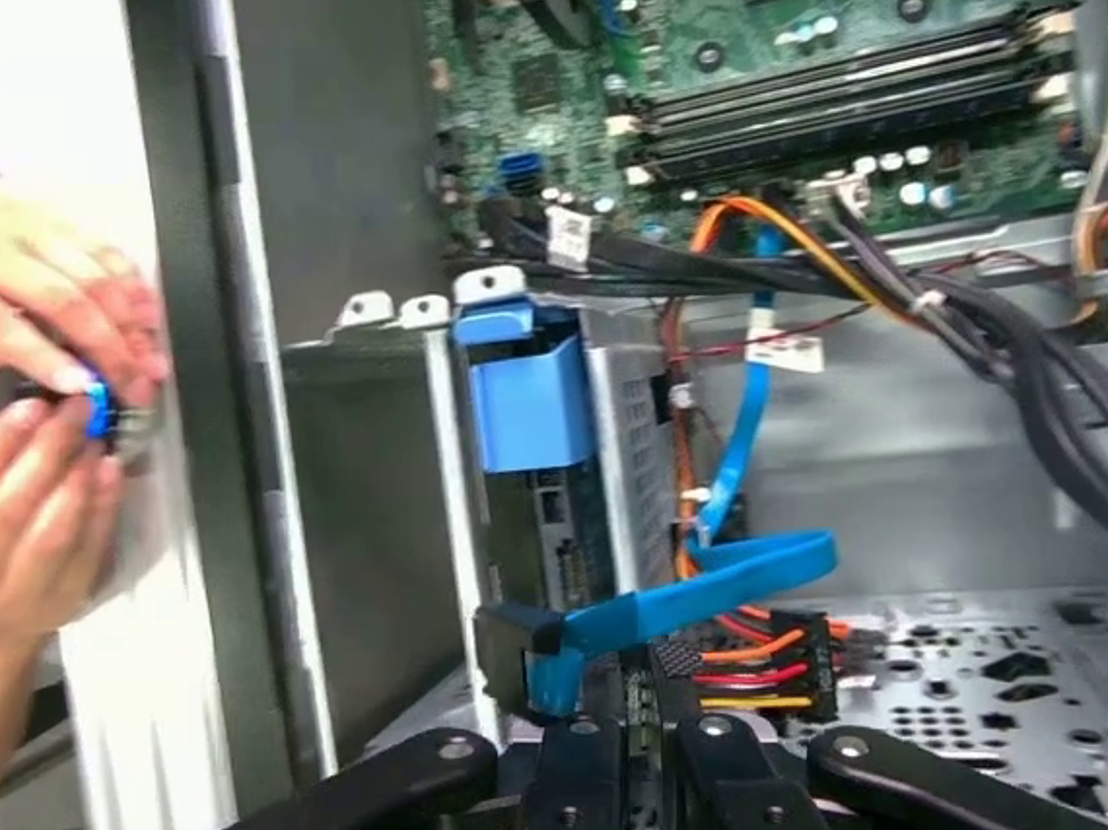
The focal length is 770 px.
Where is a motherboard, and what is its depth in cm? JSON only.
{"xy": [640, 61], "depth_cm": 31.0}
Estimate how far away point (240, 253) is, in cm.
19.0
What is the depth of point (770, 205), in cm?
25.7
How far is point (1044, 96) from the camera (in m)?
0.25
